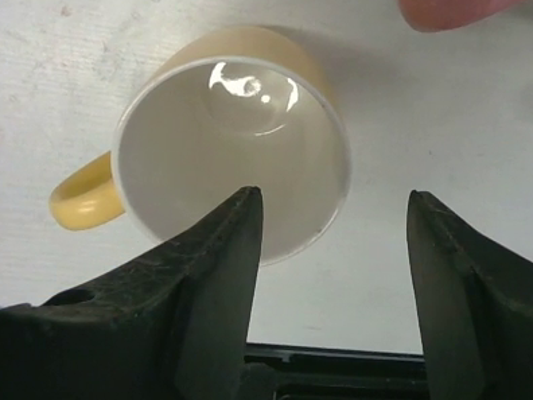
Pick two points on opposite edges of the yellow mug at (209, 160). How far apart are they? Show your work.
Real span ~ 7.9 cm
Edges: (135, 97), (307, 244)
Span in the image = sqrt((307 - 135)**2 + (244 - 97)**2) = 226 px
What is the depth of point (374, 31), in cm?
27.0
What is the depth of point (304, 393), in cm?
34.7
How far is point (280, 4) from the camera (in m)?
0.260
